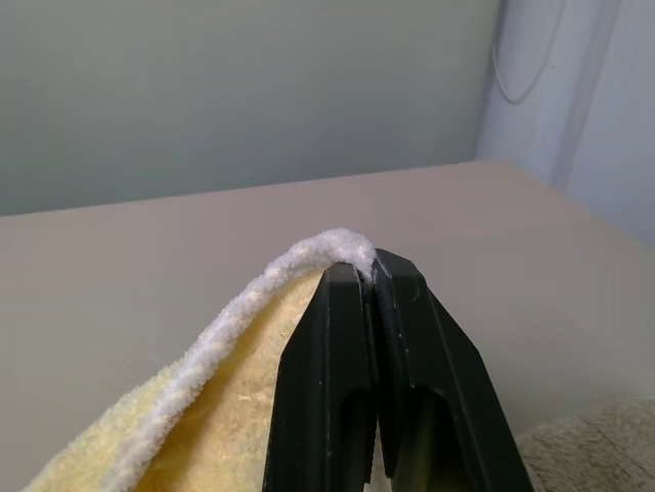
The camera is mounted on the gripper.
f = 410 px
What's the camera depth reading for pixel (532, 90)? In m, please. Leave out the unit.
0.744
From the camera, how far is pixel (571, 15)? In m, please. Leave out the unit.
0.653
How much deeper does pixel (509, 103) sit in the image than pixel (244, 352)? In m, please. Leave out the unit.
0.704
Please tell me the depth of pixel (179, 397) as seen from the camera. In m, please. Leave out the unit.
0.084
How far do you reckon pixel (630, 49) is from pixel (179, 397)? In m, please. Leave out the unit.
0.799
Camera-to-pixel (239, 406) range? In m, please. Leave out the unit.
0.091
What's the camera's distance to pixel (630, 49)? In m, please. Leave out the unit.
0.613
